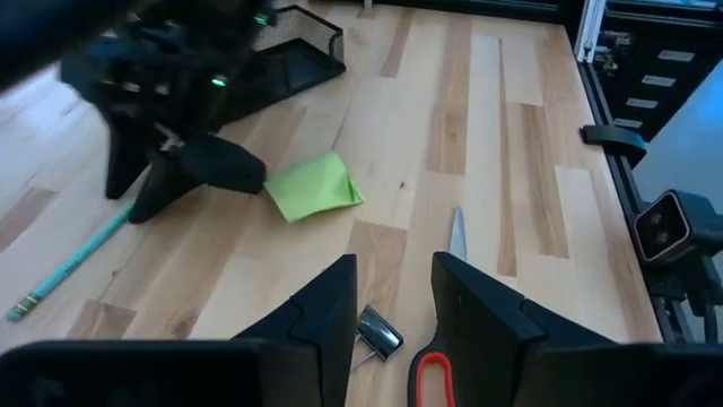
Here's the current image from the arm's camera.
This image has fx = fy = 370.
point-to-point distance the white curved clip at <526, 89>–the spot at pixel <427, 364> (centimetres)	no white curved clip in this image
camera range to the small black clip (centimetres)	24.3
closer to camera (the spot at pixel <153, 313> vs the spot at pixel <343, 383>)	spot at pixel <343, 383>
